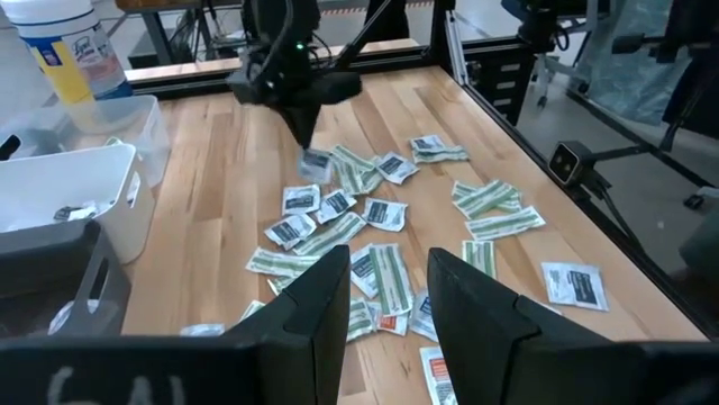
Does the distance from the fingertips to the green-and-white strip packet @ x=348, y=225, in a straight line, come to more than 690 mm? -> no
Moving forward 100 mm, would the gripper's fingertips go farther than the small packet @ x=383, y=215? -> no
